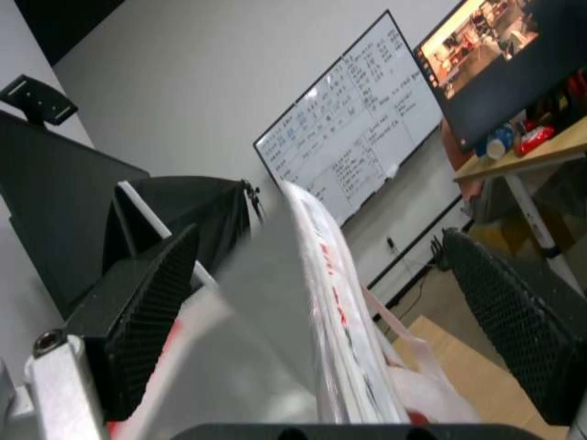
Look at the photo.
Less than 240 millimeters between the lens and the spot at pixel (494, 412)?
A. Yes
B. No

B. No

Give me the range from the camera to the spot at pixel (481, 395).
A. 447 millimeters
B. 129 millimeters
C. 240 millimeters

A. 447 millimeters

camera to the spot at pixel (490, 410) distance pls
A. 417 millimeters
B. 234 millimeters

A. 417 millimeters

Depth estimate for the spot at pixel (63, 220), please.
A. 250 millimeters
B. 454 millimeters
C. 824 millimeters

C. 824 millimeters

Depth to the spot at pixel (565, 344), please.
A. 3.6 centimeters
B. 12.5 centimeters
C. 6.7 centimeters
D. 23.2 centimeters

C. 6.7 centimeters

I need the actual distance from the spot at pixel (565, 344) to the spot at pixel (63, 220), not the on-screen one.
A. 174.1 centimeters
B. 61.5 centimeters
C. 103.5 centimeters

C. 103.5 centimeters

